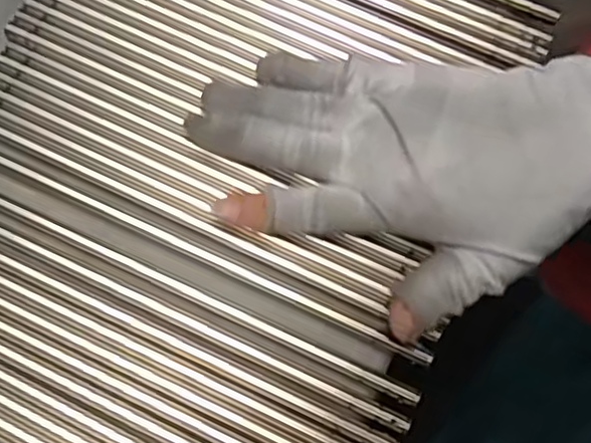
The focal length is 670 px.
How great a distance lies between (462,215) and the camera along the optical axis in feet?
0.888

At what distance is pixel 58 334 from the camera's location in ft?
0.872

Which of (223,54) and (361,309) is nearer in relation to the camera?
(361,309)

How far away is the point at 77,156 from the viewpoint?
293 mm

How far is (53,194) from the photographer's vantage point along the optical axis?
0.287m

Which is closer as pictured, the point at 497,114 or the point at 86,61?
the point at 497,114

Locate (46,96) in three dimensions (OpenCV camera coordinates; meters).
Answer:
(-0.113, -0.057, 0.299)

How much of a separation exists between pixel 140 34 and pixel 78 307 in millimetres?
133

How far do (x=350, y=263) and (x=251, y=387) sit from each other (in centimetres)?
6.8

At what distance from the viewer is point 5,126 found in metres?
0.293

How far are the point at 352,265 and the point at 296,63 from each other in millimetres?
94

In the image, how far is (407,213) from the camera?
0.904 ft

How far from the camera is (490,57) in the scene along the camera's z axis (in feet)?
1.097

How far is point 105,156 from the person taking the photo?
0.964ft

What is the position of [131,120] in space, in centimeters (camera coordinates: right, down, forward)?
(-7.5, -4.6, 30.1)

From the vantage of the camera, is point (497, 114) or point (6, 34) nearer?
point (497, 114)

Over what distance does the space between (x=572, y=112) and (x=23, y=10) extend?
0.800 ft

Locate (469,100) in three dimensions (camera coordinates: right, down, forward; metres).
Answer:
(0.069, -0.048, 0.282)

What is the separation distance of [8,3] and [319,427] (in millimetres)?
241

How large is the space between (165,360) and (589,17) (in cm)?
63.1

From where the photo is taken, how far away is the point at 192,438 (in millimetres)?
259
